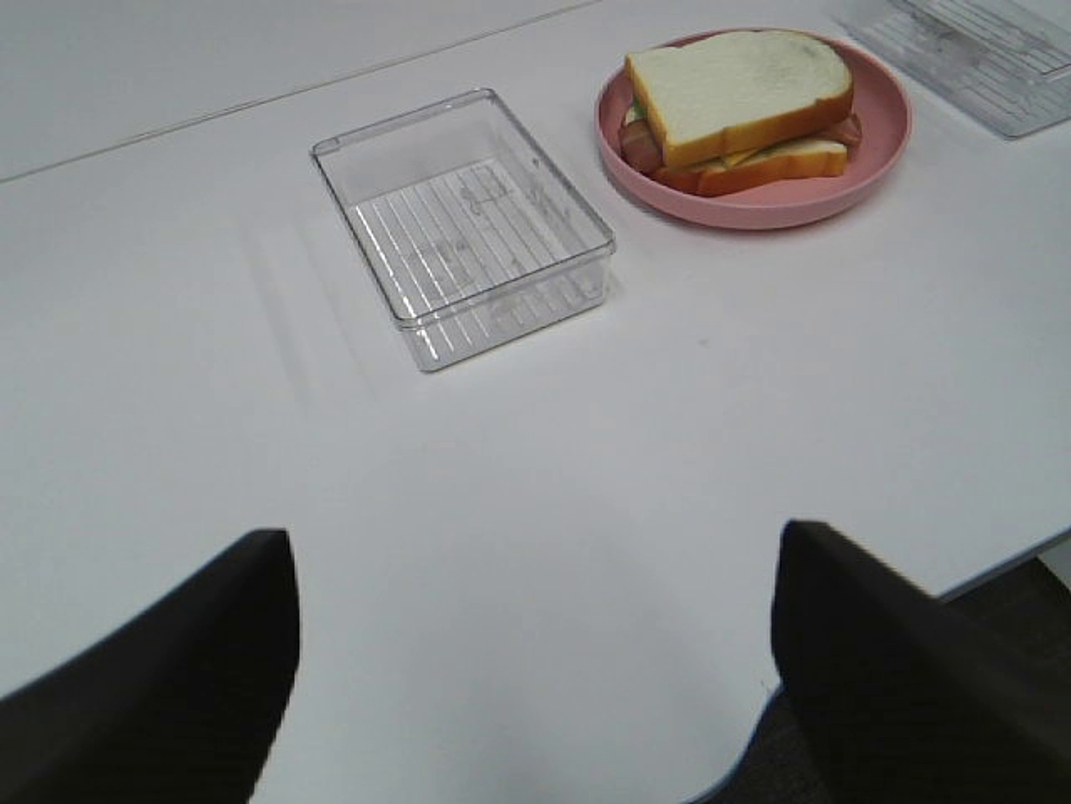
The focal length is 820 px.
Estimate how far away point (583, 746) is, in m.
0.337
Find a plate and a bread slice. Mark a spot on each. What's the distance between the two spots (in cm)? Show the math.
Plate: at (794, 201), depth: about 53.6 cm
Bread slice: at (738, 91), depth: about 53.9 cm
Difference in the image plane: about 8.0 cm
Depth difference = 53.9 - 53.6 = 0.3 cm
Distance = sqrt(difference in the image plane^2 + depth difference^2) = sqrt(8.0^2 + 0.3^2) = 8.0 cm
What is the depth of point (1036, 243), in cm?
50.3
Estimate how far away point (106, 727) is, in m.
0.070
